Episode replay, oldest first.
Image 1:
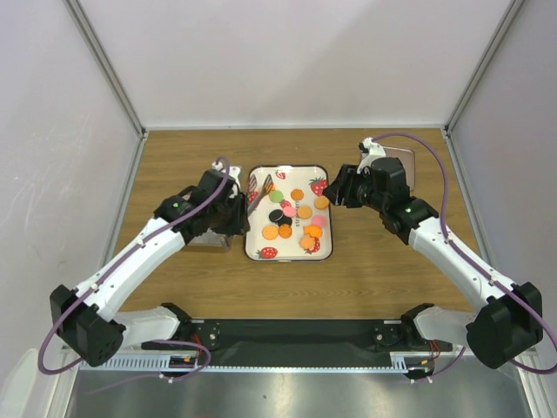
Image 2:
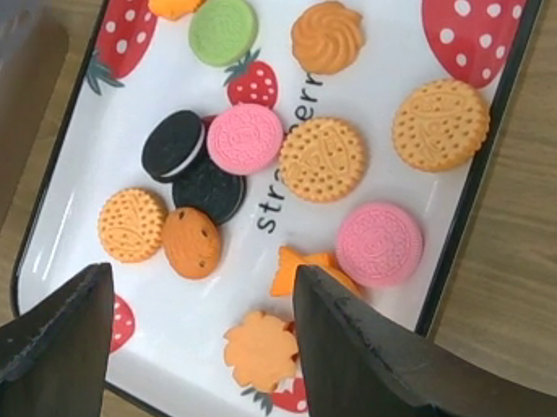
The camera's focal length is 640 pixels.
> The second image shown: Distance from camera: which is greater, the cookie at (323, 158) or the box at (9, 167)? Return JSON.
{"answer": "box"}
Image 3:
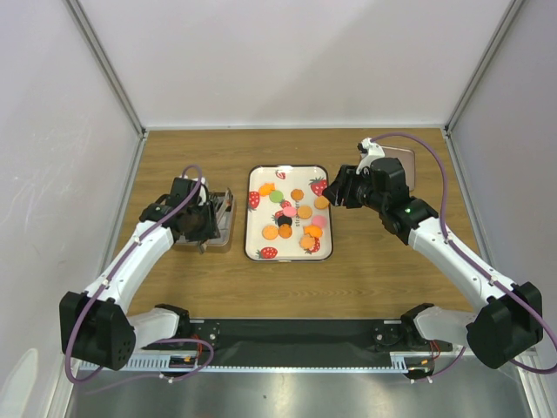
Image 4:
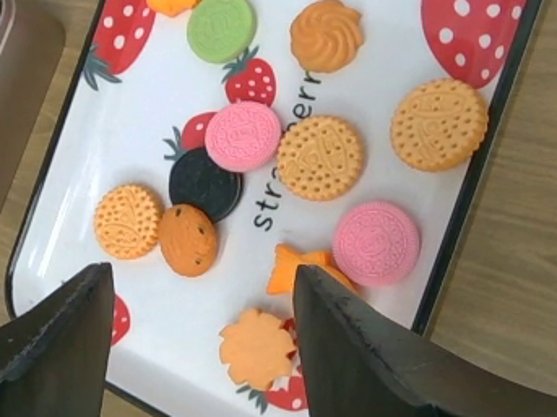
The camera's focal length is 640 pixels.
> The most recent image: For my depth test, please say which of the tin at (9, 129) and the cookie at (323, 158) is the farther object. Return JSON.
{"answer": "tin"}
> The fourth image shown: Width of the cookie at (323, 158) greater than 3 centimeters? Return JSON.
{"answer": true}
